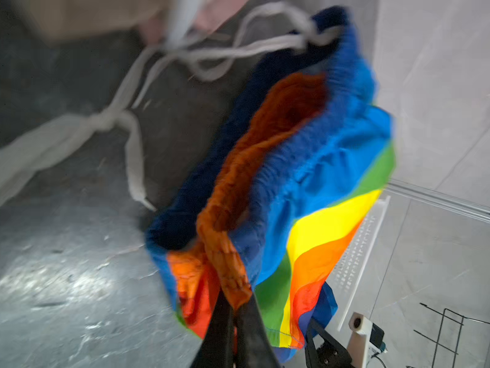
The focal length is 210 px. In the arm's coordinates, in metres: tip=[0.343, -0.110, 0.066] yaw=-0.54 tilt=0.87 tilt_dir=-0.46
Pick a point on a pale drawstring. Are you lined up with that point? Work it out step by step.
Pale drawstring: pixel (2, 174)
Spot straight below the gripper: (170, 244)
Offset right in the picture ≈ -0.052 m
Offset up in the picture ≈ 0.057 m
Picture right, in the arm's axes = (cos(yaw), sin(yaw)) = (cos(-0.54), sin(-0.54)) = (0.858, -0.514)
Picture up, in the arm's axes = (-sin(yaw), cos(yaw)) = (0.514, 0.858)
Move = offset right · picture right + offset up · picture up = -0.052 · (0.858, -0.514) + 0.057 · (0.514, 0.858) = (-0.015, 0.076) m
Goal = tip + move = (0.343, -0.110) + (-0.015, 0.076) = (0.328, -0.034) m
Length of the move = √((-0.015)² + 0.076²) = 0.077 m
Lined up (within 0.02 m)? 0.077 ≥ 0.02, so no
